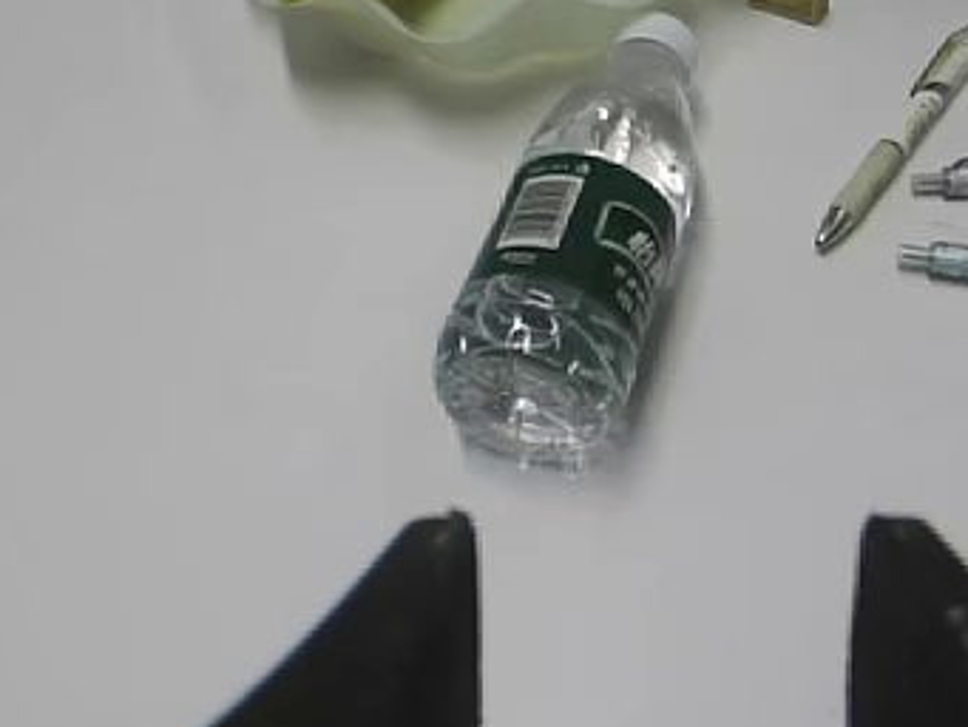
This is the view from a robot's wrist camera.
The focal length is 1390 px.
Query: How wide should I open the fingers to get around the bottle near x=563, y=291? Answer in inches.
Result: 2.3
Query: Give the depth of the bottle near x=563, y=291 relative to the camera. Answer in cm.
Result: 40.7
